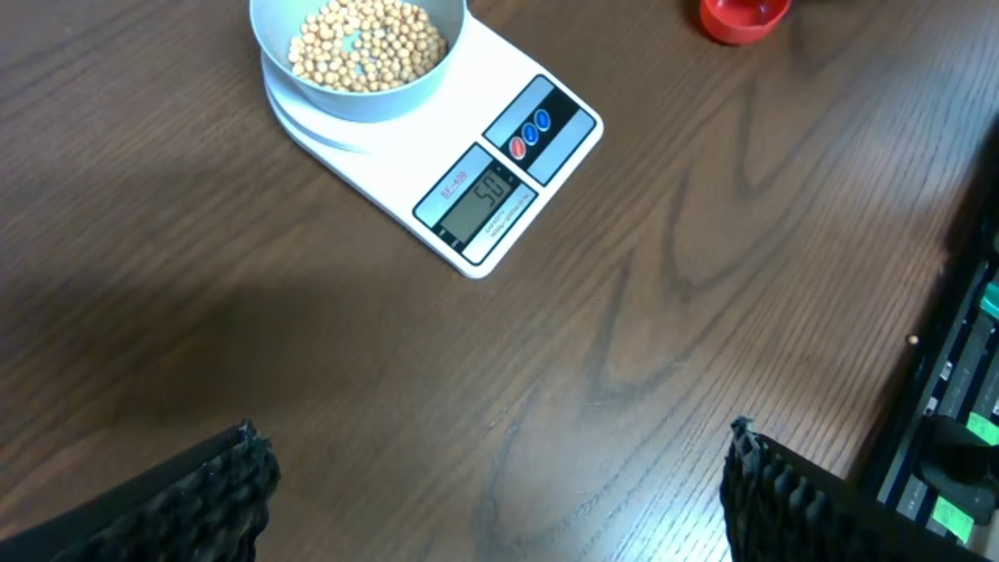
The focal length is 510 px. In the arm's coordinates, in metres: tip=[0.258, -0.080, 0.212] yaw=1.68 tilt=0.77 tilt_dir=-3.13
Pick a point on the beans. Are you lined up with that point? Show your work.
Beans: pixel (367, 38)
Where the gripper would land if it went straight down: (465, 449)
Offset right in the image ≈ -0.073 m
Offset up in the image ≈ 0.249 m
Image right, in the arm's axes = (cos(yaw), sin(yaw)) = (cos(1.68), sin(1.68)) = (-0.109, 0.994)
Image up, in the arm's axes = (-sin(yaw), cos(yaw)) = (-0.994, -0.109)
Move = offset right × image right + offset up × image up = -0.073 × (-0.109, 0.994) + 0.249 × (-0.994, -0.109) = (-0.240, -0.100) m
Target = tip + move = (0.258, -0.080) + (-0.240, -0.100) = (0.018, -0.180) m
Length of the move = √((-0.240)² + (-0.100)²) = 0.260 m
Lined up (within 0.02 m)? 0.260 ≥ 0.02, so no
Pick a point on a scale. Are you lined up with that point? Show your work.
Scale: pixel (467, 86)
Where the gripper would land if it went straight down: (465, 449)
Offset right in the image ≈ -0.007 m
Offset up in the image ≈ 0.237 m
Image right, in the arm's axes = (cos(yaw), sin(yaw)) = (cos(1.68), sin(1.68)) = (-0.109, 0.994)
Image up, in the arm's axes = (-sin(yaw), cos(yaw)) = (-0.994, -0.109)
Move = offset right × image right + offset up × image up = -0.007 × (-0.109, 0.994) + 0.237 × (-0.994, -0.109) = (-0.235, -0.033) m
Target = tip + move = (0.258, -0.080) + (-0.235, -0.033) = (0.023, -0.113) m
Length of the move = √((-0.235)² + (-0.033)²) = 0.237 m
Lined up (within 0.02 m)? 0.237 ≥ 0.02, so no
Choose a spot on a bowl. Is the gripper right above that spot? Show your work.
Bowl: pixel (351, 106)
Where the gripper would land if it went straight down: (465, 449)
Offset right in the image ≈ -0.074 m
Offset up in the image ≈ 0.187 m
Image right, in the arm's axes = (cos(yaw), sin(yaw)) = (cos(1.68), sin(1.68)) = (-0.109, 0.994)
Image up, in the arm's axes = (-sin(yaw), cos(yaw)) = (-0.994, -0.109)
Move = offset right × image right + offset up × image up = -0.074 × (-0.109, 0.994) + 0.187 × (-0.994, -0.109) = (-0.178, -0.094) m
Target = tip + move = (0.258, -0.080) + (-0.178, -0.094) = (0.080, -0.174) m
Length of the move = √((-0.178)² + (-0.094)²) = 0.201 m
Lined up (within 0.02 m)? 0.201 ≥ 0.02, so no
